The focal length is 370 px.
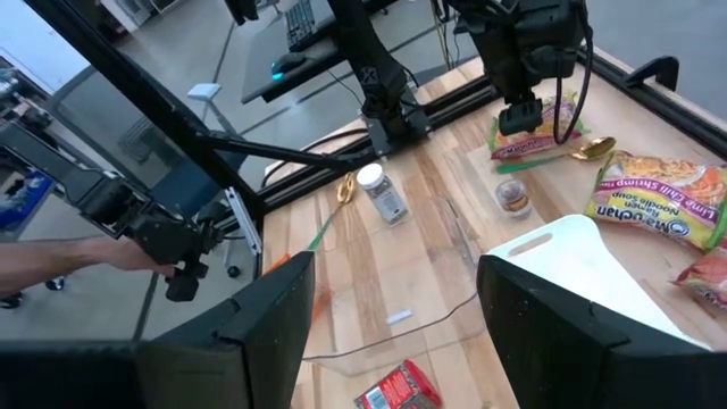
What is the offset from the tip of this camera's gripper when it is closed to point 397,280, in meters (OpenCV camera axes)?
(0.041, 0.098, 0.476)

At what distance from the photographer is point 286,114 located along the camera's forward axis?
3035 mm

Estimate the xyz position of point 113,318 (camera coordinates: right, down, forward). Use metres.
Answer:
(-1.604, 0.718, 2.342)

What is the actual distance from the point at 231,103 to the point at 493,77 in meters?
3.338

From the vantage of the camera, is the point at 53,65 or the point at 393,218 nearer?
the point at 393,218

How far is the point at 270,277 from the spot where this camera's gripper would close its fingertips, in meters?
0.040

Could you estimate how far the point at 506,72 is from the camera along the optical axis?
0.499 metres

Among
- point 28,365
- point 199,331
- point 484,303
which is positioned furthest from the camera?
point 484,303

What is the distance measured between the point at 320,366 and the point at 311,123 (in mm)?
2393

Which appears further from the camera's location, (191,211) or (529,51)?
(191,211)

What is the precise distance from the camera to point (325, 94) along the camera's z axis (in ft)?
9.677

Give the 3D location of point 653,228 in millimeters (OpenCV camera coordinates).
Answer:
(347, 27, 439)

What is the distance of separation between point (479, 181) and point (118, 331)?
2468mm

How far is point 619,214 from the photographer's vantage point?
0.460m

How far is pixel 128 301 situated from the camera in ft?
7.820

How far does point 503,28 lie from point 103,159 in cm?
199.9

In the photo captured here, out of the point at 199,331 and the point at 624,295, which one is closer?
the point at 199,331

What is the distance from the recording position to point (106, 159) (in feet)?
5.977

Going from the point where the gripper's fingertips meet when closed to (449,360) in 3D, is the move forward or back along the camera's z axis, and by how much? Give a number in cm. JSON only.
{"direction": "forward", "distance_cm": 36.3}

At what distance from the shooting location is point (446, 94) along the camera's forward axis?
0.801m

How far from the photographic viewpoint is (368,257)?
2.092 feet

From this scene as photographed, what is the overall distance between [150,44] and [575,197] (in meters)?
6.049

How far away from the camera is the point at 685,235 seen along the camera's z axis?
1.372 ft

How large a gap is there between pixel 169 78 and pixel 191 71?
280mm

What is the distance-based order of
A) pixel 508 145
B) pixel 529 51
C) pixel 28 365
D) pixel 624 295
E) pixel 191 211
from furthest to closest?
pixel 191 211, pixel 508 145, pixel 529 51, pixel 624 295, pixel 28 365

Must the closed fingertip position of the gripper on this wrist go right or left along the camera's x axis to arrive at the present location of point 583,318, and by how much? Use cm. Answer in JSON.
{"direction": "right", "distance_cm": 2.9}

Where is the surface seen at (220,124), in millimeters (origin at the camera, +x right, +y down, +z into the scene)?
(-784, -448, 2019)
